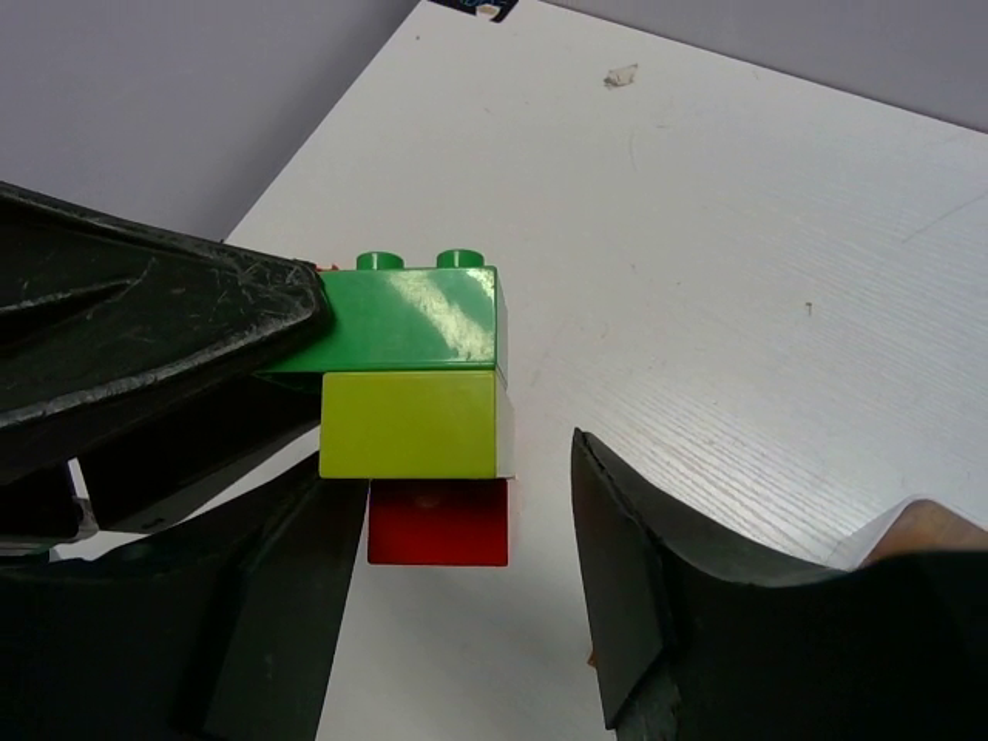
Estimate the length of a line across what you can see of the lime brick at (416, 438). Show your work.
Physical size ≈ 1.9 cm
Opposite edges: (416, 371), (416, 477)
Size in the image = 477 - 371 = 106 px
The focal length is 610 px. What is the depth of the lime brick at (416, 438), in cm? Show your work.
Distance from the camera = focal length · physical size / size in the image = 610 · 1.9 / 106 = 10.9 cm
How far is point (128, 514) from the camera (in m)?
0.140
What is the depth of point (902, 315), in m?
0.389
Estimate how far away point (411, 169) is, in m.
0.571
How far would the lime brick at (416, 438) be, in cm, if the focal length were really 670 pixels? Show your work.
Distance from the camera = focal length · physical size / size in the image = 670 · 1.9 / 106 = 12.0 cm
